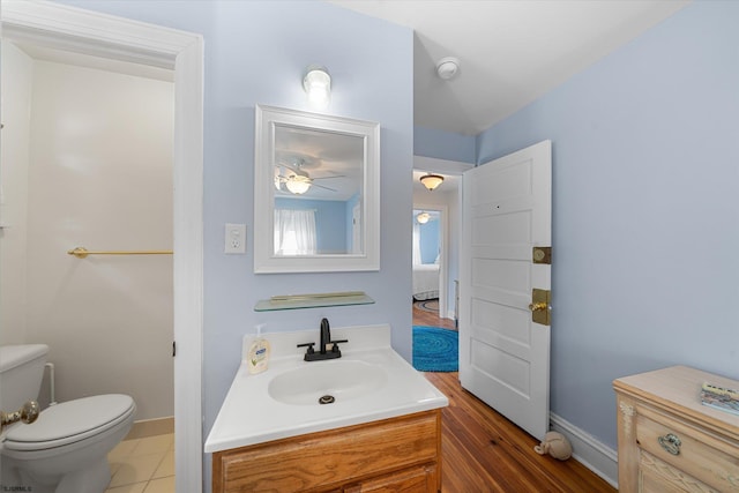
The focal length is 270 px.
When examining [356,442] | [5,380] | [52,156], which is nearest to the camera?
[356,442]

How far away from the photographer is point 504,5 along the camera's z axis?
124cm

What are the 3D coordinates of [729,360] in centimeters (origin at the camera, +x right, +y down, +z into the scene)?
(143, 45, 106)

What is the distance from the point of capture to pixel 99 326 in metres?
1.74

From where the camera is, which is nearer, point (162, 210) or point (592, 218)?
point (592, 218)

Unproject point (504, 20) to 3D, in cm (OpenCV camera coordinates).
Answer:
(66, -112, 132)

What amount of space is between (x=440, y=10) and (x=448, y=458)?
242cm

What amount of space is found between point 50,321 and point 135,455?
0.98 m

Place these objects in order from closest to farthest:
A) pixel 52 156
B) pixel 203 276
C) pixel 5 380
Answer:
pixel 203 276
pixel 5 380
pixel 52 156

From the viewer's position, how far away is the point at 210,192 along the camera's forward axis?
3.46 feet

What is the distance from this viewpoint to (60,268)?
1.67 m

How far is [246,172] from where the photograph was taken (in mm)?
1092

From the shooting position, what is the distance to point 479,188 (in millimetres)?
2258

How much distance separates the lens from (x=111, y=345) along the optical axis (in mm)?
1769

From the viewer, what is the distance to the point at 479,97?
193 centimetres

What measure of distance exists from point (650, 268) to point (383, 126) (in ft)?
4.84

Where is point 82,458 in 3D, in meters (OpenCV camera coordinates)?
(-1.33, 0.98, 1.24)

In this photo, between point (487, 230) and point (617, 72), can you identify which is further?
point (487, 230)

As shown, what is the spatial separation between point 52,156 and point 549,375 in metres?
3.41

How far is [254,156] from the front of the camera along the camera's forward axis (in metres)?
1.09

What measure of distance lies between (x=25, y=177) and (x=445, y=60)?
8.49 ft

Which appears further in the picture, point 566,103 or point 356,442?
point 566,103

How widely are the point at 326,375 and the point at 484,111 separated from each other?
216 cm
